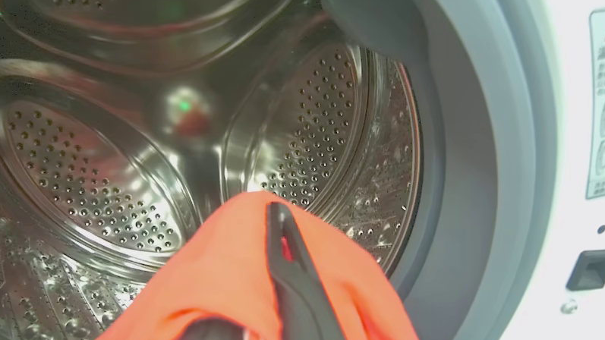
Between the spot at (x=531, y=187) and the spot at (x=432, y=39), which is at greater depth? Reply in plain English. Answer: That would be the spot at (x=531, y=187).
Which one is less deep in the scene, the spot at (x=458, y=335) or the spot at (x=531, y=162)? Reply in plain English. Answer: The spot at (x=531, y=162) is nearer.
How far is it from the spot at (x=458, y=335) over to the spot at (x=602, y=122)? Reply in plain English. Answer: approx 11.1 cm
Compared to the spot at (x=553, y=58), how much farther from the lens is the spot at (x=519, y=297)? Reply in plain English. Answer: The spot at (x=519, y=297) sits 4.0 cm further back.
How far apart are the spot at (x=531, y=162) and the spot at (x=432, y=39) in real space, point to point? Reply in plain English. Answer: Around 6.4 cm, point to point.
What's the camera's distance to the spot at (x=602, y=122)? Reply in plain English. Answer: About 15.6 cm.
